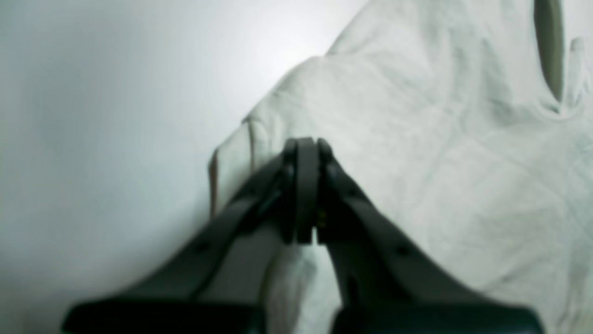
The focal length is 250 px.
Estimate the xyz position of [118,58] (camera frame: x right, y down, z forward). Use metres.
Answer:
(-0.085, -0.052, 0.116)

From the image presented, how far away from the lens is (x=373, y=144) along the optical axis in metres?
0.15

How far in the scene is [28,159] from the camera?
107mm

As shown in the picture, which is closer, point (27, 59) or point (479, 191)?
point (27, 59)

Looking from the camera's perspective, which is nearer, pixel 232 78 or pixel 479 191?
pixel 232 78

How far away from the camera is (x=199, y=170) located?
128 millimetres

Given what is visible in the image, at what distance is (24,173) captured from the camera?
0.11 metres

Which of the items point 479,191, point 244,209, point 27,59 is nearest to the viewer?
point 244,209

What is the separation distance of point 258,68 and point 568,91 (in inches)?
10.09

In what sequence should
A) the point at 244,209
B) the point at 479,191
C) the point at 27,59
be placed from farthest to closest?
the point at 479,191 > the point at 27,59 > the point at 244,209

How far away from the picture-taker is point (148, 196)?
0.399 feet

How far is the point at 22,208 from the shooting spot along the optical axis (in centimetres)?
10.7

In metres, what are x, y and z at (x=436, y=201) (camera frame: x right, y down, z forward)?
(0.090, 0.021, 0.167)

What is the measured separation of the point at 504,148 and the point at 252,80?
188 millimetres

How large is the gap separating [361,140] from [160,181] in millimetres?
109

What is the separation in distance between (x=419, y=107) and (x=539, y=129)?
0.388 feet

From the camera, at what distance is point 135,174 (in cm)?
12.0

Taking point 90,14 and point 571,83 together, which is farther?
point 571,83

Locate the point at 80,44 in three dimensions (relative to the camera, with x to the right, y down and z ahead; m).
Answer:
(-0.100, -0.057, 0.112)

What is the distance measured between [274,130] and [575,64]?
0.27 metres

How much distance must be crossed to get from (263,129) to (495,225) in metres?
0.18

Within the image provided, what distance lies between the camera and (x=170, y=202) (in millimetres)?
125

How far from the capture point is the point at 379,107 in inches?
5.94
